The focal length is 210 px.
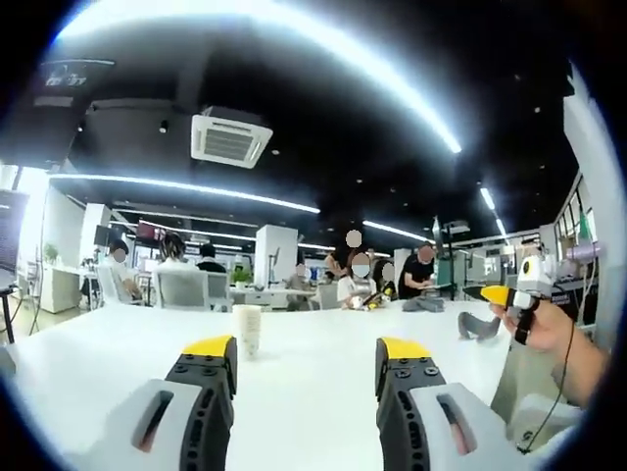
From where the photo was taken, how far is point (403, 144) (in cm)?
234.4

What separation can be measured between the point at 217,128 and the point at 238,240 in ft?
16.447

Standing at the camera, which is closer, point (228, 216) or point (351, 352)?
point (351, 352)

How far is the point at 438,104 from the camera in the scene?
1.531m

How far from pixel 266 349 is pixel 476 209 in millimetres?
5385

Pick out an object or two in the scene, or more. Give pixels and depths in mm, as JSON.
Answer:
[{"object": "paper cup", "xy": [247, 331], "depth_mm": 457}, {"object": "white table", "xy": [323, 402], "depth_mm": 282}, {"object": "ceiling vent", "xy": [231, 138], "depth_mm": 2086}]

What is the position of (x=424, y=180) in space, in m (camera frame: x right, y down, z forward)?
(1.996, -1.155, 3.098)

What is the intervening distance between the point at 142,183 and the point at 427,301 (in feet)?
17.420

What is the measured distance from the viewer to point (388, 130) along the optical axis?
2.141 m

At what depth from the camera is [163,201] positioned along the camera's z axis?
172.60 inches

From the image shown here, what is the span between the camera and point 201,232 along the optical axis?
5959 millimetres

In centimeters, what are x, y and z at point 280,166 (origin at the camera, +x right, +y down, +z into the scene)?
(-46.7, -125.7, 308.0)

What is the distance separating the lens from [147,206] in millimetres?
4520

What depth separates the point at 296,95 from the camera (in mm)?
1728

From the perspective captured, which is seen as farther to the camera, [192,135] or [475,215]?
[475,215]

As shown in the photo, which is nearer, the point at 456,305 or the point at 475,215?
the point at 456,305

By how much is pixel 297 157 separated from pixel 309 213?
7.632 ft

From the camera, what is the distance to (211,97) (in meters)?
1.637
